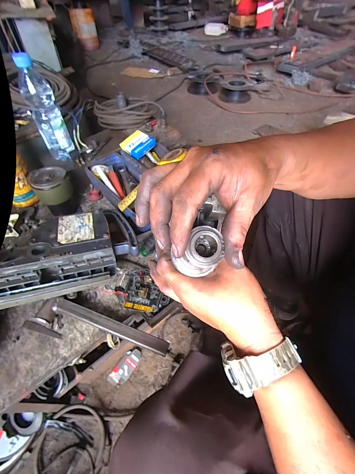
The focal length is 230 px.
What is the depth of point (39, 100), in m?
0.542
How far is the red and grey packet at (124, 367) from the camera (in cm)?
66.7
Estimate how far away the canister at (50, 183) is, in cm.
56.1
